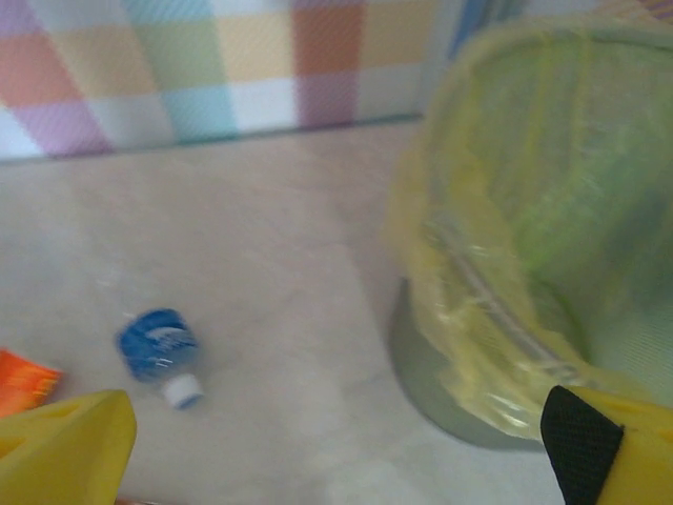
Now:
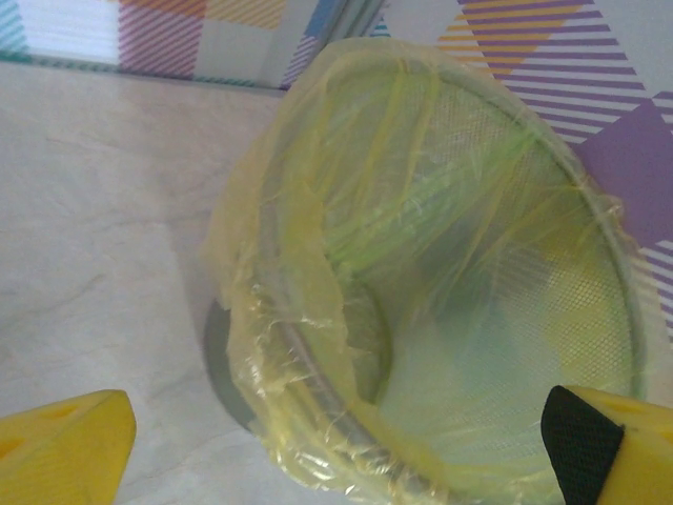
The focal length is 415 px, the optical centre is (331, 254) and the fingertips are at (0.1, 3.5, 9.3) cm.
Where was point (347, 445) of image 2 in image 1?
[530, 363]
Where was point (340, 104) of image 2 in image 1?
[487, 86]
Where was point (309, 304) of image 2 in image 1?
[477, 236]
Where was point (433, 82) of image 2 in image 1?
[585, 45]
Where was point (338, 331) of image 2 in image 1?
[509, 260]
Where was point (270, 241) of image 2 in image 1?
[436, 192]
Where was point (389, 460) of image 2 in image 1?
[578, 377]
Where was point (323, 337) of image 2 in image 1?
[495, 267]
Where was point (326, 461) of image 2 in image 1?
[517, 403]
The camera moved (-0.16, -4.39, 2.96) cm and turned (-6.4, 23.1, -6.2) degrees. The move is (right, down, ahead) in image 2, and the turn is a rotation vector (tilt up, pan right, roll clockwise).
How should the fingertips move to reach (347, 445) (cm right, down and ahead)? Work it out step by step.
In image 1: (530, 363)
Lens distortion: small
Corrected for the turn = (530, 363) rotated by (6.4, -23.1, 6.2) degrees = (338, 316)
Shift in y = 316 − 445 = -129 px
Pixels from centre = 316 − 254 = 62 px
Depth = (focal length × move down − pixels from centre × move ahead) ÷ shift = (415 × (-4.39) − 62 × 2.96) ÷ (-129) = (-1821.85 − 183.52) ÷ (-129) = -2005.37 ÷ (-129) = 15.5 cm
Right of the camera = (x − centre x) × depth ÷ focal length = (347 − 331) × 15.5 ÷ 415 = 0.6 cm
Down from the camera = (y − centre y) × depth ÷ focal length = (445 − 254) × 15.5 ÷ 415 = 7.1 cm
From the fingertips = (right, down, depth) − fingertips = (0.6, 7.1, 15.5) − (0.1, 3.5, 9.3) = (0.5, 3.6, 6.2) cm
Between the fingers? no
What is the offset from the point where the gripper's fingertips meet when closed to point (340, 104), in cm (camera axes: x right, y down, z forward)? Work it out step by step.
In image 1: (487, 86)
Lens distortion: small
Corrected for the turn = (487, 86) rotated by (6.4, -23.1, 6.2) degrees = (335, 53)
Shift in y = 53 − 104 = -51 px
Pixels from centre = 53 − 254 = -201 px
Depth = (focal length × move down − pixels from centre × move ahead) ÷ shift = (415 × (-4.39) − (-201) × 2.96) ÷ (-51) = (-1821.85 − (-594.96)) ÷ (-51) = -1226.89 ÷ (-51) = 24.1 cm
Right of the camera = (x − centre x) × depth ÷ focal length = (340 − 331) × 24.1 ÷ 415 = 0.5 cm
Down from the camera = (y − centre y) × depth ÷ focal length = (104 − 254) × 24.1 ÷ 415 = -8.7 cm
From the fingertips = (right, down, depth) − fingertips = (0.5, -8.7, 24.1) − (0.1, 3.5, 9.3) = (0.4, -12.2, 14.8) cm
Between the fingers? no
